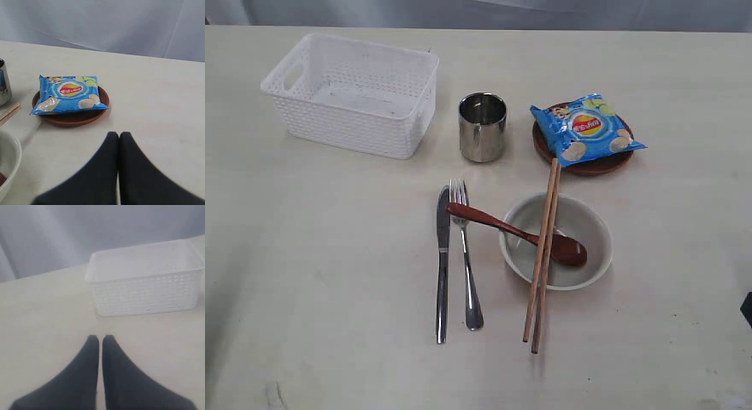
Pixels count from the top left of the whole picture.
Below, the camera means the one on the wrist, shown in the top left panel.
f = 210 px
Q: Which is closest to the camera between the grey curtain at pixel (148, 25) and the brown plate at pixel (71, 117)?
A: The brown plate is in front.
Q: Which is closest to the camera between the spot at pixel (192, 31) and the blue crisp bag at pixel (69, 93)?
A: The blue crisp bag at pixel (69, 93) is in front.
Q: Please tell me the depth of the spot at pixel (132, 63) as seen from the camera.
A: I'd estimate 0.628 metres.
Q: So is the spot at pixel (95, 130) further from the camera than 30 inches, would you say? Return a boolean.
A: false
